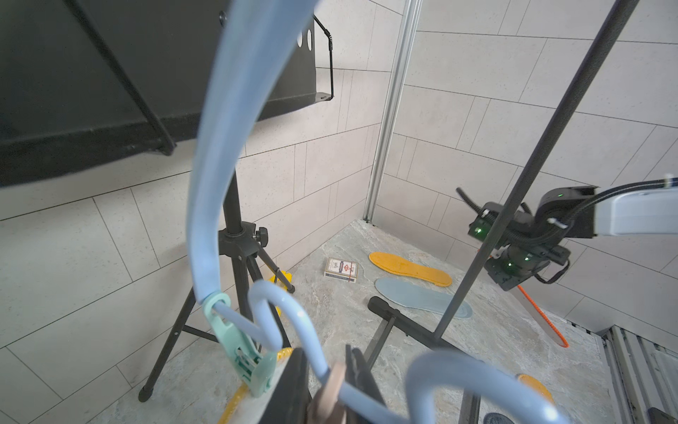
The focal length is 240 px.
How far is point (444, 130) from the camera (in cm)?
72.2
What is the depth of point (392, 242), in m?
0.822
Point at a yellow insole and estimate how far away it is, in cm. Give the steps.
Position in the image: (394, 264)
Endpoints: (369, 255), (451, 283)
Apparent span = √((451 - 369)² + (283 - 255)²) = 87 px
Actual span ≈ 24.6 cm
Depth = focal length × actual span / apparent span = 240 × 24.6 / 87 = 67.9 cm
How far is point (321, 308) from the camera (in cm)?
57.1
